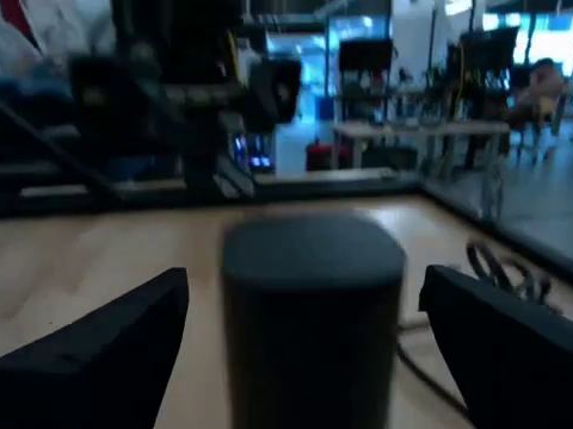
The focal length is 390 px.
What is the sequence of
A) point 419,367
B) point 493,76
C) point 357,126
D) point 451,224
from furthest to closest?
1. point 493,76
2. point 357,126
3. point 451,224
4. point 419,367

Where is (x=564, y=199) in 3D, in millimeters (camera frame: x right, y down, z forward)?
(2503, -134, 3598)

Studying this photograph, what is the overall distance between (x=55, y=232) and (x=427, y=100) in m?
3.927

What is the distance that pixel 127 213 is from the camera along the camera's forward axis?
1.944 feet

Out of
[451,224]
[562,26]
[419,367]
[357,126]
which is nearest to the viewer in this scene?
[419,367]

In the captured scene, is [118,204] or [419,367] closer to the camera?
[419,367]

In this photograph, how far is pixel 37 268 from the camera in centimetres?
42.1

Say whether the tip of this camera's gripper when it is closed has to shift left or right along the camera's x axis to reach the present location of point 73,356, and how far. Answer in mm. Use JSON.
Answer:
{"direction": "left", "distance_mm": 37}

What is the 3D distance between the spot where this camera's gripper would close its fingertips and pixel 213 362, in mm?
205

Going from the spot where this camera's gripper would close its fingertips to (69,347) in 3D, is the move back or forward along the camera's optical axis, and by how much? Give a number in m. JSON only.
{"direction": "back", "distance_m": 0.050}

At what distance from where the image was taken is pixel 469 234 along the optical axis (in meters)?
0.516

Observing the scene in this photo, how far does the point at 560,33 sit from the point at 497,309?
5401 millimetres

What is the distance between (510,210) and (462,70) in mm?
1338

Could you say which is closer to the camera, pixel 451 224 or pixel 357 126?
pixel 451 224

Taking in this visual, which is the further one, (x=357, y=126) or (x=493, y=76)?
(x=493, y=76)

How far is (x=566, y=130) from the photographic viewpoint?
4.396 metres

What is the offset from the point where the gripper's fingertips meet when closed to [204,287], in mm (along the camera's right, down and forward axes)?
(-87, 55, 275)

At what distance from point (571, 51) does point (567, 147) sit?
3.295 feet

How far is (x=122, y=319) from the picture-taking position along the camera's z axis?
0.069m

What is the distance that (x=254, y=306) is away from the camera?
0.097 meters

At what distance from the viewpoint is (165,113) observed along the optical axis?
0.251 metres

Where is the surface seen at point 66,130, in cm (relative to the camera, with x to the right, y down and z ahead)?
(-51.3, -19.6, 86.7)

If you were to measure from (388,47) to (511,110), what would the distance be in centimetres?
162.6

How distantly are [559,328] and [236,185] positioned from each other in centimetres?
58.4

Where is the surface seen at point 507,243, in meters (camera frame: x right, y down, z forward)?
(0.263, 0.035, 0.472)

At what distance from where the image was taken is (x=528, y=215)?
10.560 ft

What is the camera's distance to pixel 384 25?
4755 mm
